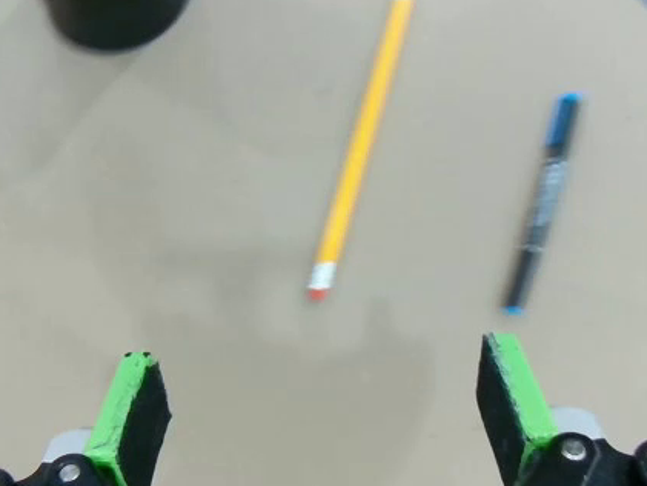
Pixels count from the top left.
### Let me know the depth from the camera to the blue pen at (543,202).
Around 0.286 m.

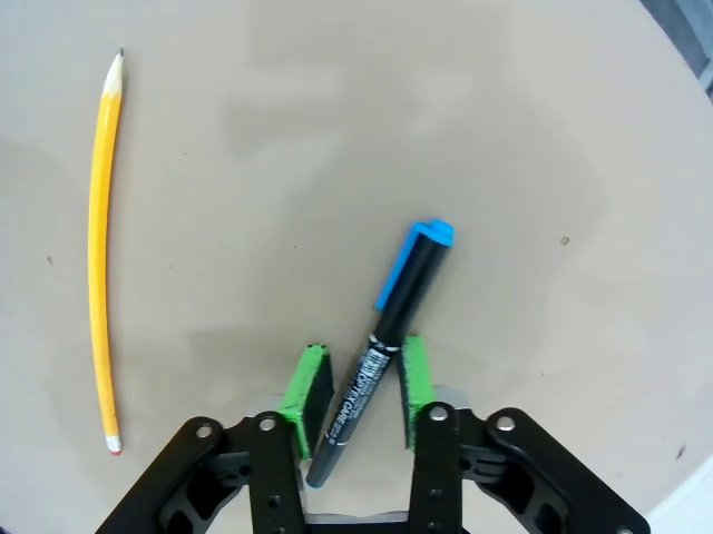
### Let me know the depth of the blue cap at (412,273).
Around 0.128 m.

